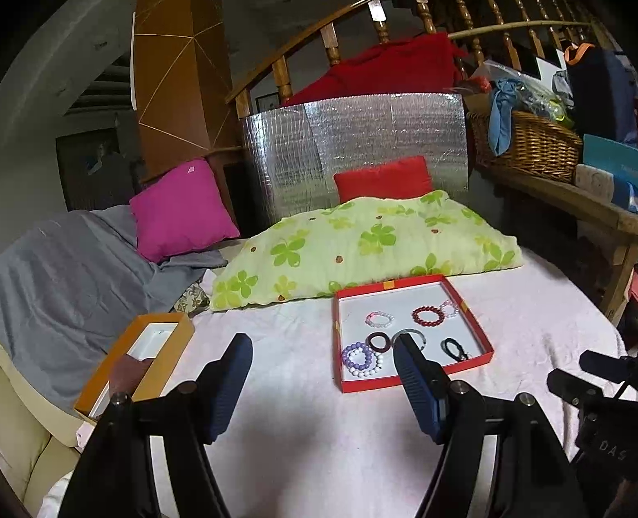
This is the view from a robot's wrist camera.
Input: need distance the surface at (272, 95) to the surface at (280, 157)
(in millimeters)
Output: 3474
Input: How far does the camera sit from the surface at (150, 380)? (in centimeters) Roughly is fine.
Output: 38
